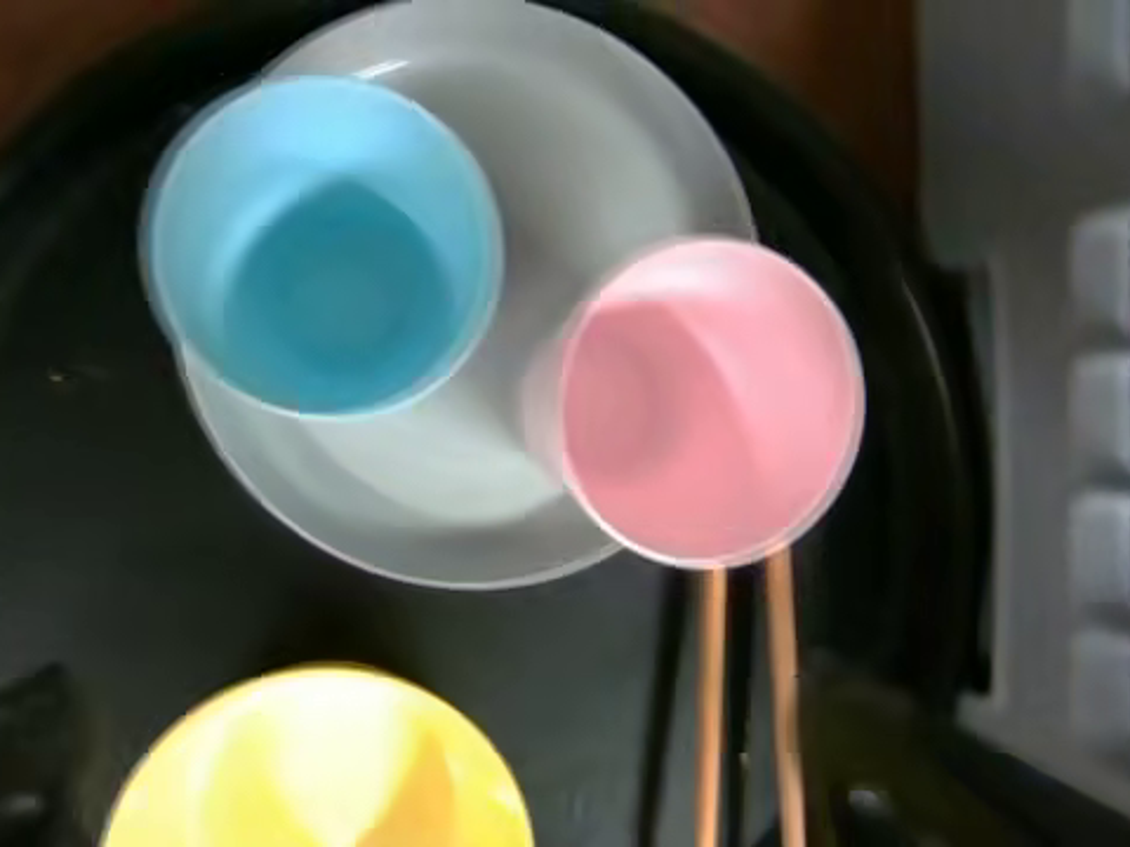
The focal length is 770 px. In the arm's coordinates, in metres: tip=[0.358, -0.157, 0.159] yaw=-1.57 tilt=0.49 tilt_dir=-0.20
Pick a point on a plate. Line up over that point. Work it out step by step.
Plate: pixel (401, 509)
Spot straight below the gripper: (398, 540)
Gap right in the image ≈ 0.001 m
Gap up in the image ≈ 0.009 m
Image right, in the arm's axes = (cos(yaw), sin(yaw)) = (cos(-1.57), sin(-1.57)) = (0.001, -1.000)
Image up, in the arm's axes = (-sin(yaw), cos(yaw)) = (1.000, 0.001)
Move = gap right × image right + gap up × image up = 0.001 × (0.001, -1.000) + 0.009 × (1.000, 0.001) = (0.009, -0.001) m
Goal = tip + move = (0.358, -0.157) + (0.009, -0.001) = (0.367, -0.158) m
Distance to move = √(0.009² + (-0.001)²) = 0.009 m
Already lined up (within 0.02 m)? 0.009 < 0.02, so yes
